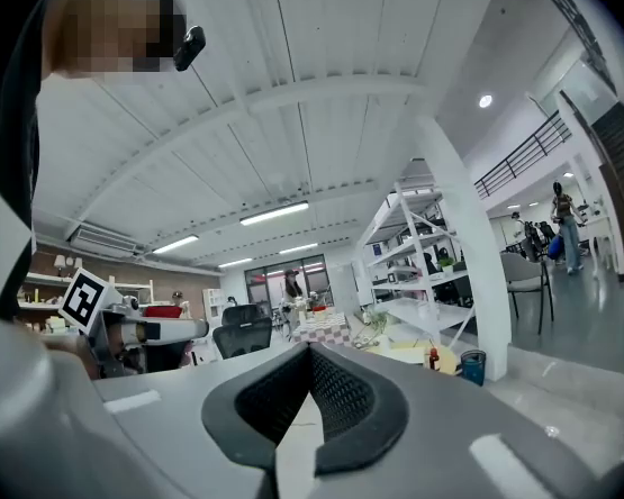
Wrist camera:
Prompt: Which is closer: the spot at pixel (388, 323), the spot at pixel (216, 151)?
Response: The spot at pixel (216, 151).

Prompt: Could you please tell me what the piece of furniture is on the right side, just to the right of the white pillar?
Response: A grey chair with dark legs

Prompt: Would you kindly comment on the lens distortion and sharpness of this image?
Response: The image has strong fisheye distortion, and distant details look soft.

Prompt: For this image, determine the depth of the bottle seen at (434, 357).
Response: 0.56 m.

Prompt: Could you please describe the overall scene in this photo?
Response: This is a wide-angle view of a large indoor workspace with a white ceiling, shelving and several chairs. Dark gripper jaws sit in the foreground. A few people can be seen in the background, and a railing runs along an upper level on the right.

